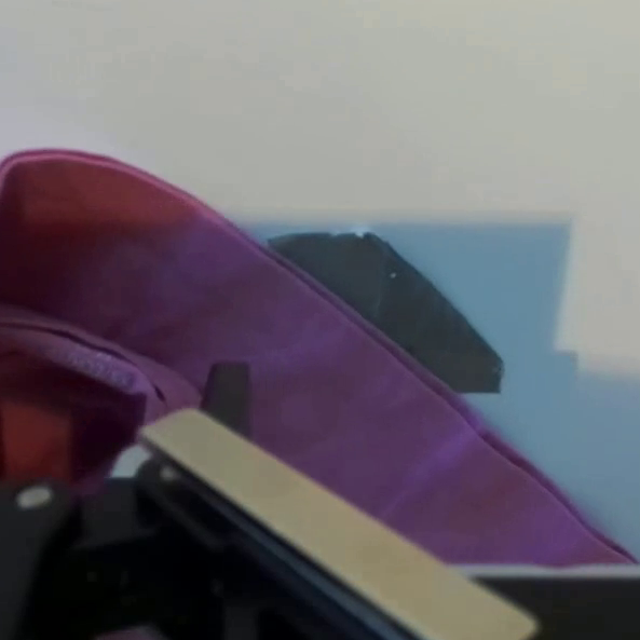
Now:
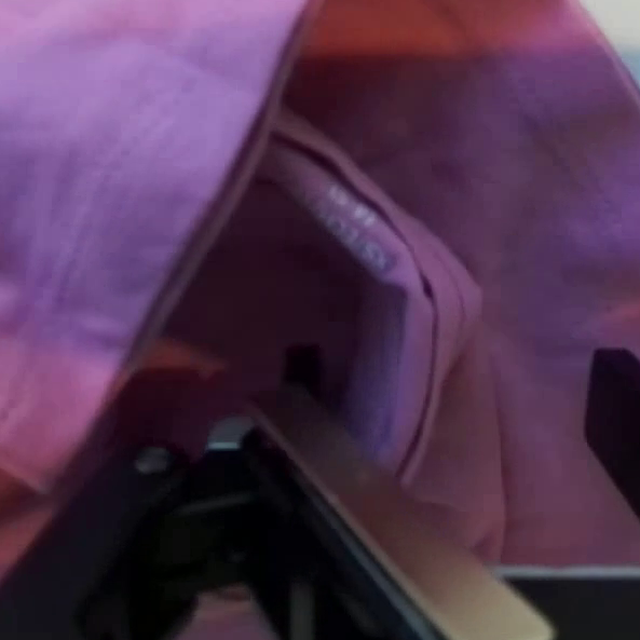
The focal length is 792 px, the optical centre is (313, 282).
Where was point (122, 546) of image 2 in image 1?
on the gripper
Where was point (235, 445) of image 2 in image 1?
on the gripper
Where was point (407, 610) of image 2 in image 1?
on the gripper
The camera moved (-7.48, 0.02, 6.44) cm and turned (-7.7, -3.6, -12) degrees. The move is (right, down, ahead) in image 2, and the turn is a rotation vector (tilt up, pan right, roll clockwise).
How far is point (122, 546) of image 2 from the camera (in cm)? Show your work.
Same point in image 1: it moves with the camera, so can't triangulate
Depth ≈ 9.4 cm
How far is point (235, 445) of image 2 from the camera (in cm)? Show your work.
Same point in image 1: it moves with the camera, so can't triangulate
Depth ≈ 12.4 cm
